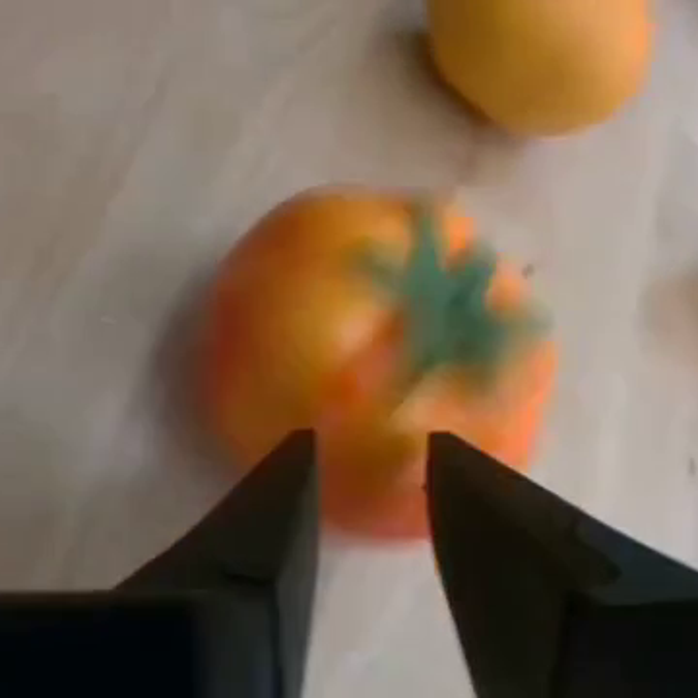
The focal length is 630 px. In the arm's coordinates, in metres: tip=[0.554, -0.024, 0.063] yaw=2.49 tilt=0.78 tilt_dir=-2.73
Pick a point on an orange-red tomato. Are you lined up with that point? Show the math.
Orange-red tomato: pixel (373, 369)
Spot straight below the gripper: (354, 464)
Error right in the picture ≈ 0.000 m
Error up in the picture ≈ 0.016 m
Picture right, in the arm's axes = (cos(yaw), sin(yaw)) = (cos(2.49), sin(2.49)) = (-0.795, 0.606)
Picture up, in the arm's axes = (-sin(yaw), cos(yaw)) = (-0.606, -0.795)
Move = error right × picture right + error up × picture up = 0.000 × (-0.795, 0.606) + 0.016 × (-0.606, -0.795) = (-0.010, -0.013) m
Goal = tip + move = (0.554, -0.024) + (-0.010, -0.013) = (0.544, -0.037) m
Distance to move = √((-0.010)² + (-0.013)²) = 0.016 m
Lined up (within 0.02 m)? 0.016 < 0.02, so yes
